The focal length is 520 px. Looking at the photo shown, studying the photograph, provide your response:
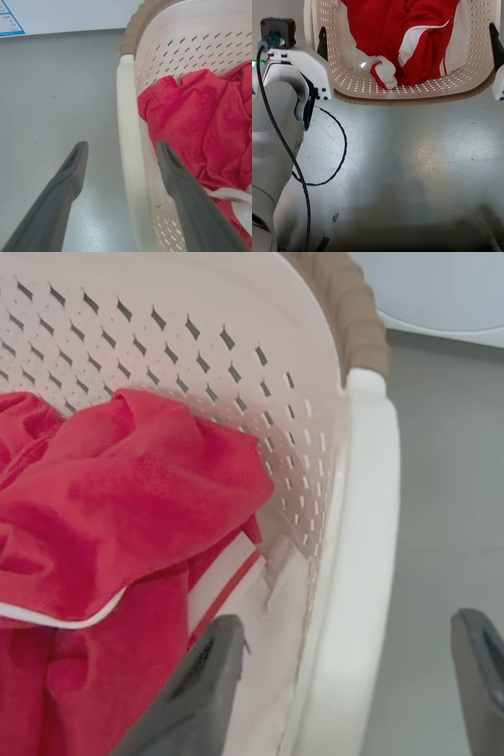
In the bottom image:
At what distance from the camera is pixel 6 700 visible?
0.16 meters

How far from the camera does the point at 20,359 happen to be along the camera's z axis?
0.737ft

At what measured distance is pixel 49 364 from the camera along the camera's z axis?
8.79 inches

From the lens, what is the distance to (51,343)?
214mm

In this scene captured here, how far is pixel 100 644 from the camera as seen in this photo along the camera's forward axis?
0.520 feet

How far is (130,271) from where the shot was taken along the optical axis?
17.4 cm

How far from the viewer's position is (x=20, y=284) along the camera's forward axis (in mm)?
194

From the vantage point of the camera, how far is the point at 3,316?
0.683 feet

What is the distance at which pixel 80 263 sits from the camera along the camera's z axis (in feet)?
0.59
